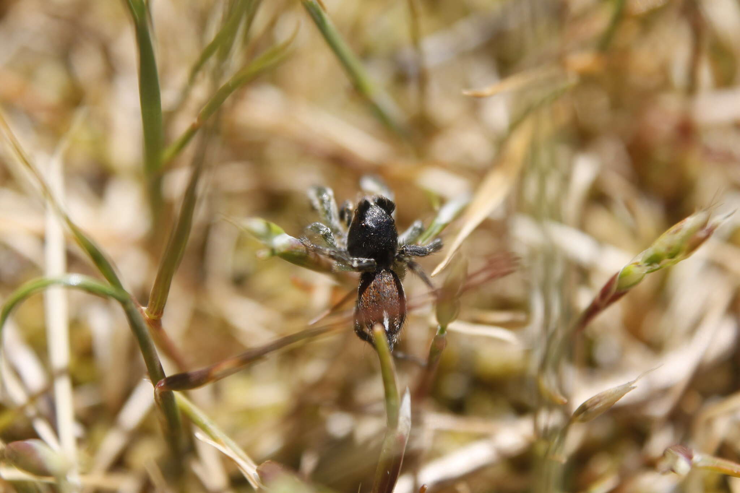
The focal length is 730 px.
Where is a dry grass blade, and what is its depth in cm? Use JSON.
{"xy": [58, 313], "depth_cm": 3.0}
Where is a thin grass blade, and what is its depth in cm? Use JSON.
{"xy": [177, 240], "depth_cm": 2.4}
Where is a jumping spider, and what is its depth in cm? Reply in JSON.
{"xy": [369, 256], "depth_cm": 2.7}
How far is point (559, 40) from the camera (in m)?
0.037
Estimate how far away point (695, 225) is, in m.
0.023
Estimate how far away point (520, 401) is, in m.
0.032
